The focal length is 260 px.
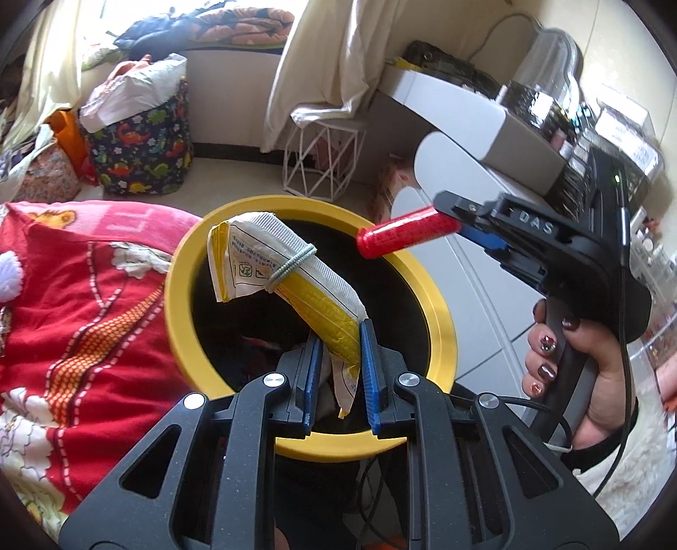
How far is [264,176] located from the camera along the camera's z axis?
127.4 centimetres

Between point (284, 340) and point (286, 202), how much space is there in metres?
0.230

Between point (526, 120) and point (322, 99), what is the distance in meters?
0.874

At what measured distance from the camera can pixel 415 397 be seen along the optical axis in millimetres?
70

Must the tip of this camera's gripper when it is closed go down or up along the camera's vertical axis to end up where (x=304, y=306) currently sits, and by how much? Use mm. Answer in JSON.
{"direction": "up", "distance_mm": 20}

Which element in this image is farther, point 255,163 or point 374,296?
point 255,163

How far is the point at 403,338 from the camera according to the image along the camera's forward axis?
29.3 centimetres

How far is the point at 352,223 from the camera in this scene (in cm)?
31.4

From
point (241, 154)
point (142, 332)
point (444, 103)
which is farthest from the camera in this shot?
point (241, 154)

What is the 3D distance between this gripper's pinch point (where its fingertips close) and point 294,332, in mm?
289

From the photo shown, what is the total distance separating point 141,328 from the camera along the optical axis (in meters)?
0.172

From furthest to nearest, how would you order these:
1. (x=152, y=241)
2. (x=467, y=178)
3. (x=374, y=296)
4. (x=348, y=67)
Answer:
(x=348, y=67), (x=467, y=178), (x=374, y=296), (x=152, y=241)

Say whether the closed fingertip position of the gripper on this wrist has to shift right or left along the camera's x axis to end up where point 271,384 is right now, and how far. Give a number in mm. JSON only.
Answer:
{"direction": "left", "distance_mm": 21}

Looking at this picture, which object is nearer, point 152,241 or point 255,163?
point 152,241

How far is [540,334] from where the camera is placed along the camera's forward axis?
12.3cm

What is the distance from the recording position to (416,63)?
91.5 cm

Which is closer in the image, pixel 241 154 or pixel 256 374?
pixel 256 374

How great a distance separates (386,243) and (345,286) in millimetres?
115

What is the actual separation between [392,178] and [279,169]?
640 mm

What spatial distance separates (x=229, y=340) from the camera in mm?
349

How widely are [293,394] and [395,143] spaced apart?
1.459 metres

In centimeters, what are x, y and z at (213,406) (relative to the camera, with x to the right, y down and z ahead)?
(-3.9, 4.3, 6.8)

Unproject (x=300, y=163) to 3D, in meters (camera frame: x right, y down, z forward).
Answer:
(-0.166, -0.474, 1.090)

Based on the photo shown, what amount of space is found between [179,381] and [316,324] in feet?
0.518

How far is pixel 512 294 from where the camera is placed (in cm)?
39.4

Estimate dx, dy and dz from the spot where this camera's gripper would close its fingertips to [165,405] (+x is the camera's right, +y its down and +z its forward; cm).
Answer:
(-13.6, 7.3, 2.2)

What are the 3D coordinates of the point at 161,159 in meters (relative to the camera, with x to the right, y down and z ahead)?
(-0.746, -0.466, 0.846)
